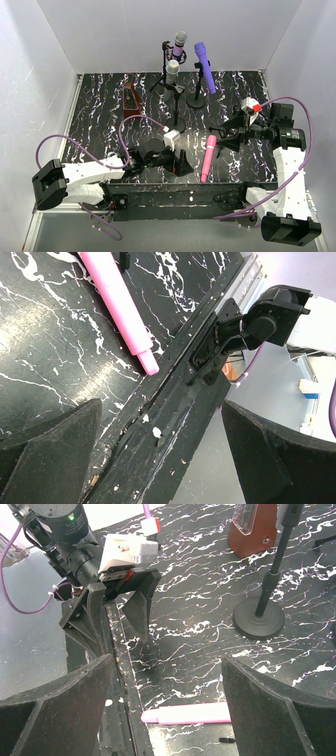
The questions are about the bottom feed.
Camera view: the pink microphone near 191,713 left or right of the gripper?
right

Tell me the along-axis distance from the gripper's tips to the pink microphone near 191,713. Measure in mm. Number only.
45

